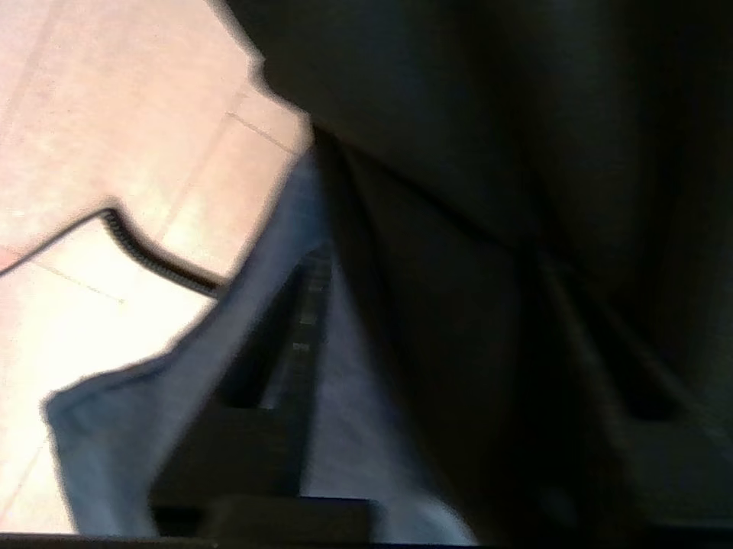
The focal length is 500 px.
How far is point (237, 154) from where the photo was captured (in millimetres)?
659

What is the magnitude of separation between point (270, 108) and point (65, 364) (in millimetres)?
464

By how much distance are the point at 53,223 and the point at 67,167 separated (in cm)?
8.0

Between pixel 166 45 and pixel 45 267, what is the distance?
1.124 feet

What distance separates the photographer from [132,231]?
68.2 centimetres

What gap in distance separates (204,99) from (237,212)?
0.483 feet

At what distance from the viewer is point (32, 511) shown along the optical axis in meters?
0.756

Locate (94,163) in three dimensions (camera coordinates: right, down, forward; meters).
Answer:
(-0.343, -0.140, 0.645)

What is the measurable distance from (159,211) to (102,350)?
0.222 m

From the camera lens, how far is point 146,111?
2.052ft

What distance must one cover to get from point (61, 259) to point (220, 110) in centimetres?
30.1

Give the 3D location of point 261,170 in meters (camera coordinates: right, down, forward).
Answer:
(-0.138, -0.138, 0.670)

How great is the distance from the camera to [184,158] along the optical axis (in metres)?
0.654

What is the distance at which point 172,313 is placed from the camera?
71.9 centimetres

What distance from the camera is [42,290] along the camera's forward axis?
0.701 metres

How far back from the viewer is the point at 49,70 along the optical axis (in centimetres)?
59.7

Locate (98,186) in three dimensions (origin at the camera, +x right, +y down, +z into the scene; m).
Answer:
(-0.345, -0.113, 0.657)

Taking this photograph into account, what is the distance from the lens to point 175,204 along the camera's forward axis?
0.676 m
